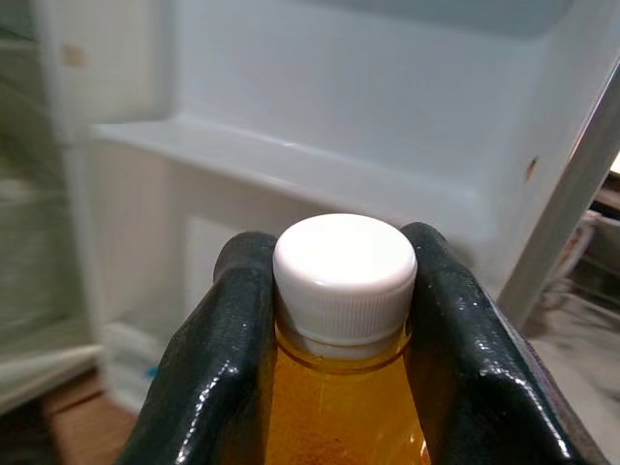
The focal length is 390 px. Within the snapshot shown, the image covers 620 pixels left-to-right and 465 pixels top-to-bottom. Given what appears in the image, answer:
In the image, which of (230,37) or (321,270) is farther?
(230,37)

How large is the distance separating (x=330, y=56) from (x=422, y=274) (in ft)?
0.836

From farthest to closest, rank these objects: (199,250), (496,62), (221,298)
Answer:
(199,250), (496,62), (221,298)

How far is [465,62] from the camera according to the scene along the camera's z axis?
0.259 m

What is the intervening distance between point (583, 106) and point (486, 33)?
7.9 centimetres

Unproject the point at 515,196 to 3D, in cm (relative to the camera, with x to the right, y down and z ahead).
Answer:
(13.1, -2.0, 25.1)

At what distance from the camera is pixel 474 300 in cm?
6.4

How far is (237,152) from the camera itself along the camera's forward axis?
31.0 centimetres

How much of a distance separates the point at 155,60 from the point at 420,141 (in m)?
0.231

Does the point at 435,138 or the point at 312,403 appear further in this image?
the point at 435,138

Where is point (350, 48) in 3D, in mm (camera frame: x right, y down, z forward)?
(28, -128, 283)

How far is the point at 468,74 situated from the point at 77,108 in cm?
29.0

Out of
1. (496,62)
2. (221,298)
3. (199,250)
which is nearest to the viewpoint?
(221,298)

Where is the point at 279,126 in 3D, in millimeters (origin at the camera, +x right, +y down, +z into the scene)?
(-26, -83, 325)

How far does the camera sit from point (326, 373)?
0.075m

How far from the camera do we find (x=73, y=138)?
0.311m

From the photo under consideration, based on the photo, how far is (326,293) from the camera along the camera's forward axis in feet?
0.220

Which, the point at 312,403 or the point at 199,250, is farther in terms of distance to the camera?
the point at 199,250

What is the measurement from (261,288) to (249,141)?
0.273m

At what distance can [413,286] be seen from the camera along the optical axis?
2.95 inches

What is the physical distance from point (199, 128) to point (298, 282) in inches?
11.96

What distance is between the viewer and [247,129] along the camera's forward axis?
33.5 centimetres

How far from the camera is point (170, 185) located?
1.279ft
